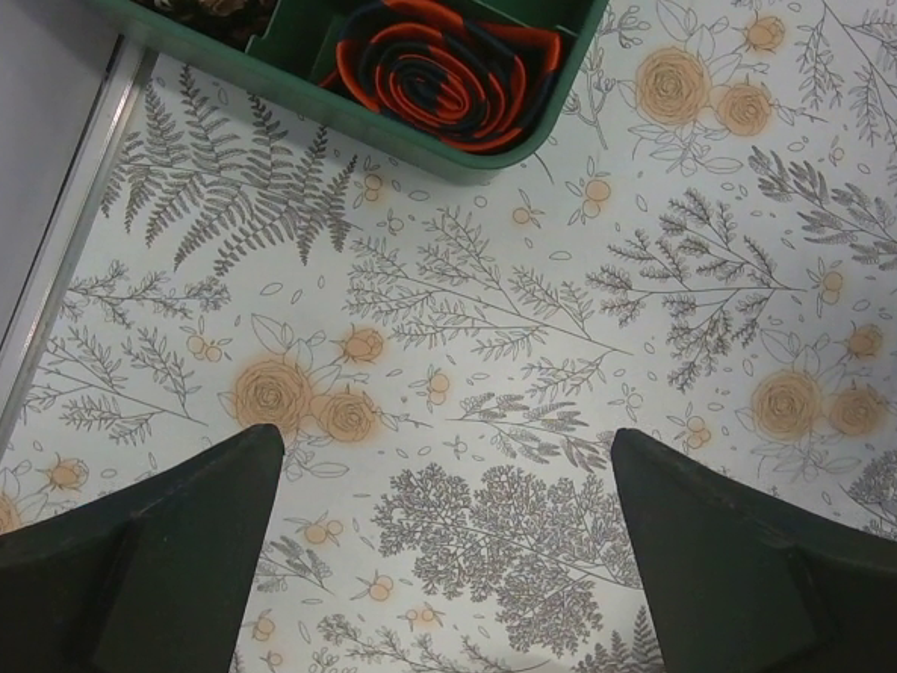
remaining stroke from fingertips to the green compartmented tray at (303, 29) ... 20.1 cm
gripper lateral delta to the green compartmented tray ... Left 6.6 cm
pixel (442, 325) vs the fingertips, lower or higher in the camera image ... Higher
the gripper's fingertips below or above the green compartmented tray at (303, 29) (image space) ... Below
